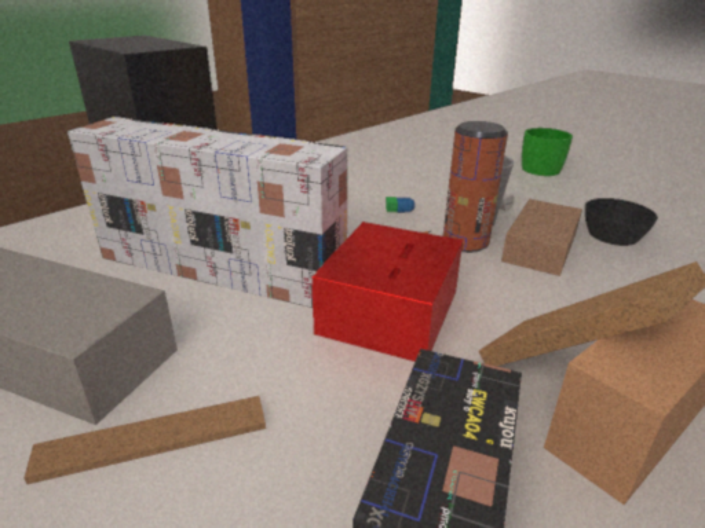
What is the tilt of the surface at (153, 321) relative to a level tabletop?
Approximately 90°.

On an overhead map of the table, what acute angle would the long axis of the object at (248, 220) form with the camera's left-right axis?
Approximately 21°.

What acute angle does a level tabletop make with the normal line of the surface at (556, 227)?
Approximately 90°.

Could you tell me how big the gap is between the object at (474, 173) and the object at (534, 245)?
Approximately 20 mm.

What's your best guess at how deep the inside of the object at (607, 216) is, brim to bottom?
Approximately 27 mm.

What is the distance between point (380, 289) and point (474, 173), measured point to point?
Approximately 195 mm.

